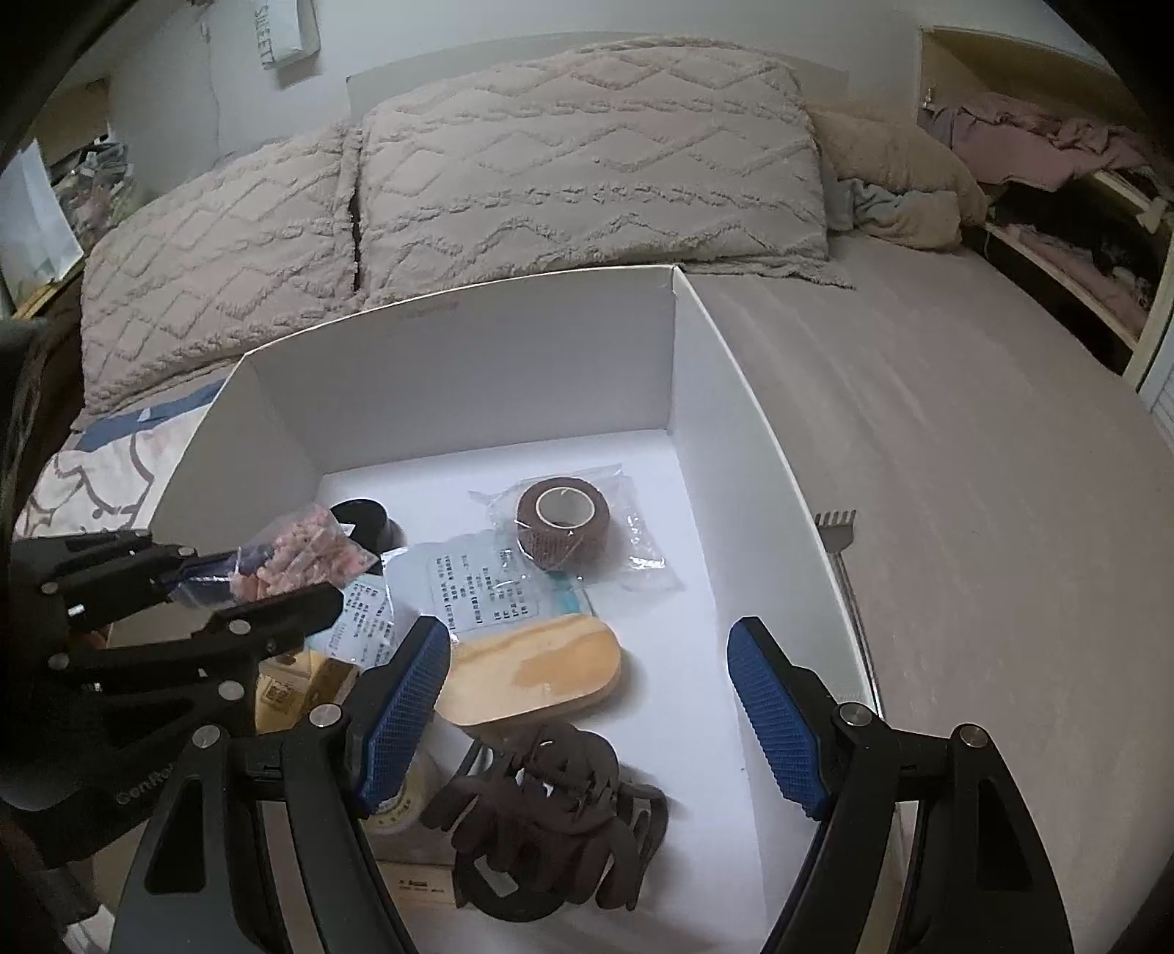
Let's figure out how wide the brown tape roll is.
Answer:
1.7 in
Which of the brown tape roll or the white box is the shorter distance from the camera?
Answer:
The brown tape roll
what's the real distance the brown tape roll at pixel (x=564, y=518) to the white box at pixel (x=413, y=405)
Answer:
4.9 in
